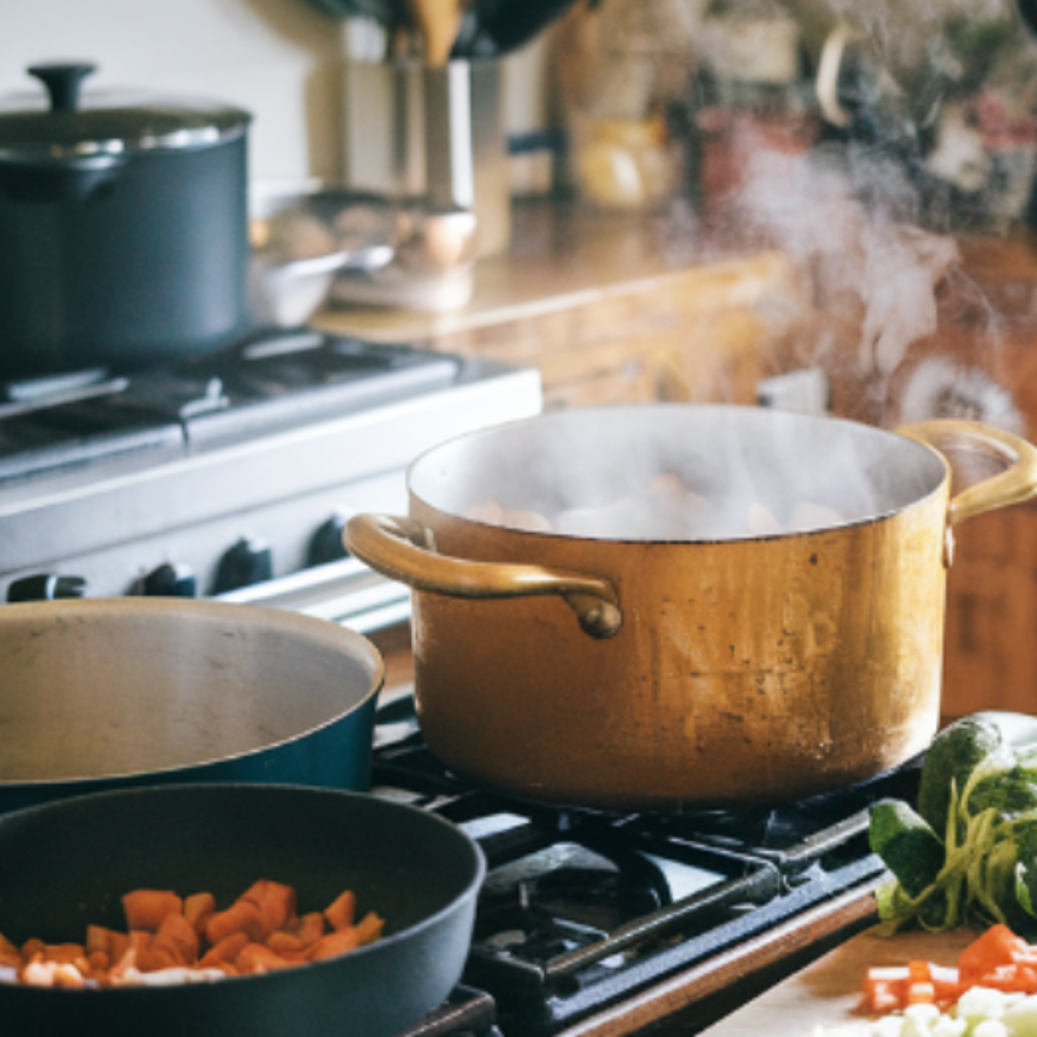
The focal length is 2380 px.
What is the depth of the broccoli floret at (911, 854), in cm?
129.4
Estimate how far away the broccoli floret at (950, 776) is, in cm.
133.3
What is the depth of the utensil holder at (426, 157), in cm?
338.5
